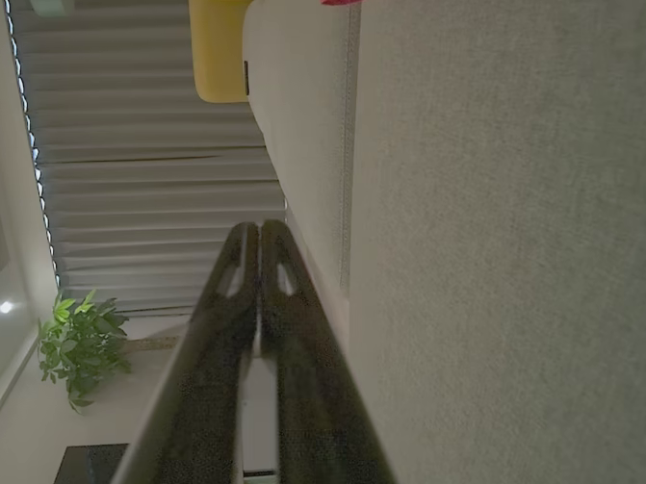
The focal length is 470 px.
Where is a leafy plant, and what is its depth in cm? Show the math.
Pixel: (81, 336)
Edge pixels: (40, 353), (123, 348)
Size in the image = √((123 - 40)² + (353 - 348)²) = 83 px
Actual size ≈ 60.7 cm
Distance = focal length × actual size / size in the image = 470 × 60.7 / 83 = 343.7 cm
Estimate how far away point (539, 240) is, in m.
0.167
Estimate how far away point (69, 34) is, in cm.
363.2
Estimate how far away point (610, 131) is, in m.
0.136
